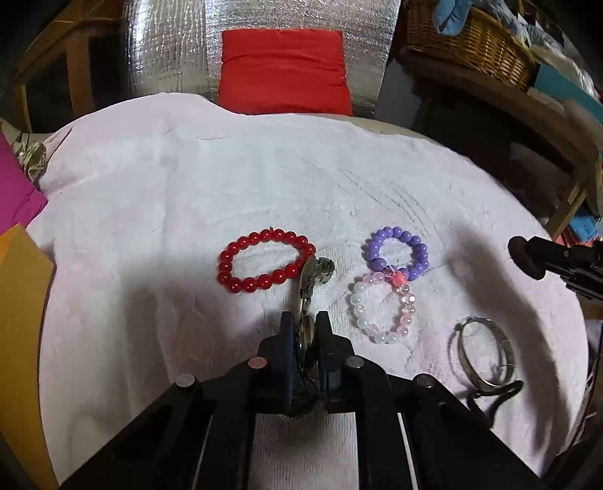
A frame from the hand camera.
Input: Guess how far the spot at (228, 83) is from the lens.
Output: 0.490 meters.
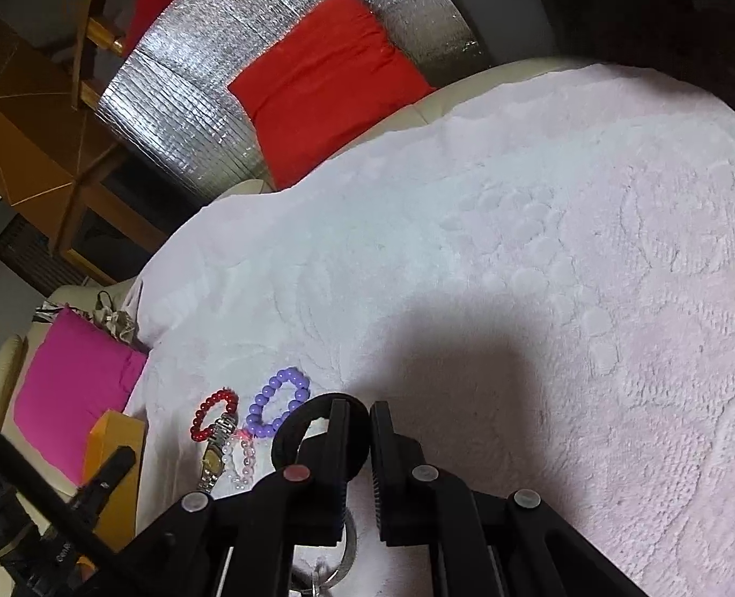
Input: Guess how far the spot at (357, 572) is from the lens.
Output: 0.127 meters.
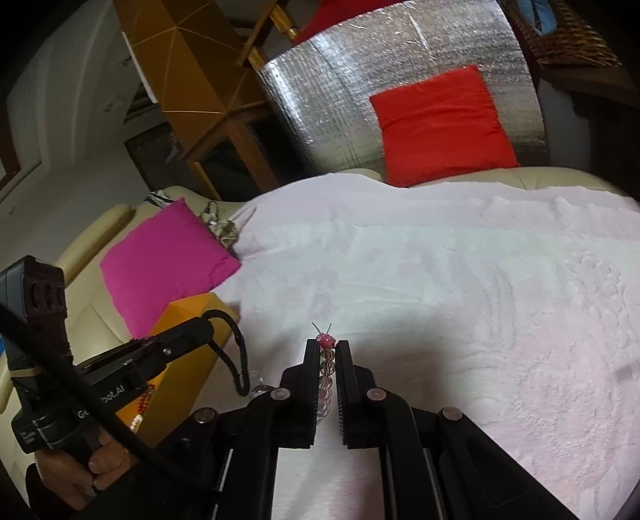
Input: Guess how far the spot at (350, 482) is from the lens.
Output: 0.140 meters.
